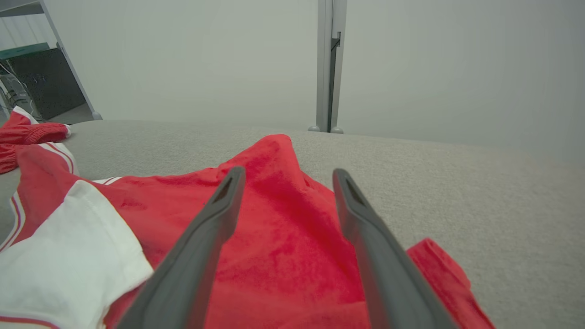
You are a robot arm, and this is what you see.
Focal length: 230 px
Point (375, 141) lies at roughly 359 mm from the camera.
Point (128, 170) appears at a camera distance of 302 mm.
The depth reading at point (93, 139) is 413 mm.
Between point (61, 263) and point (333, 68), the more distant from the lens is point (333, 68).
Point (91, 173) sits 302 mm from the camera.
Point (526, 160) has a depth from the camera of 295 mm.
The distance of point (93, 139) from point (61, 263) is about 341 mm.
